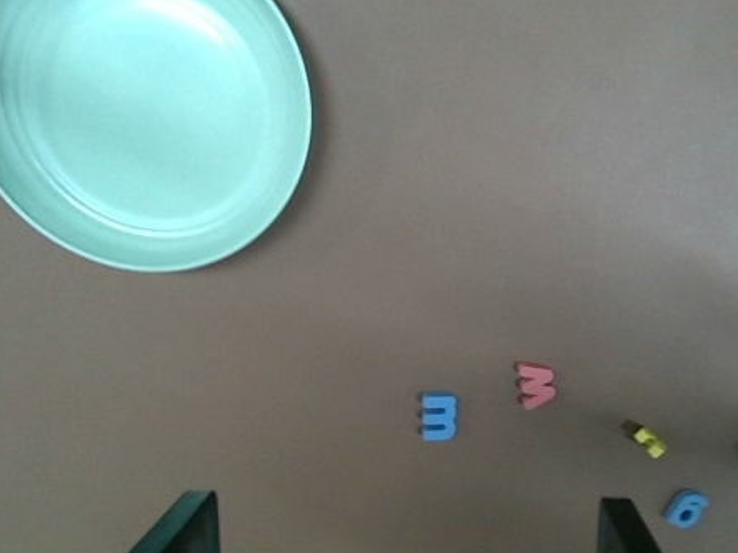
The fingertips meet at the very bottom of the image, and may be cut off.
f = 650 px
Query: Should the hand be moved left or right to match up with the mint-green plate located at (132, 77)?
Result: Left, no doubt.
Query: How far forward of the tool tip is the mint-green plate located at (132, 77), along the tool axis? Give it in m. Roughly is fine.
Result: Something like 0.24 m.
